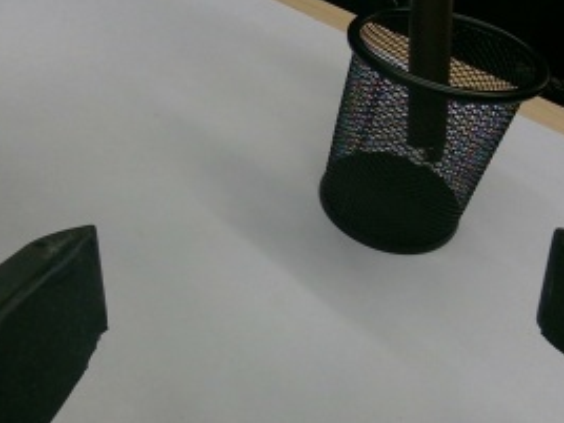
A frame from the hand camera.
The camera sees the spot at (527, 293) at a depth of 235 mm.
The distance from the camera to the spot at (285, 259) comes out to 233 mm.
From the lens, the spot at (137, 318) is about 199 mm away.
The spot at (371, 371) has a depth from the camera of 194 mm.
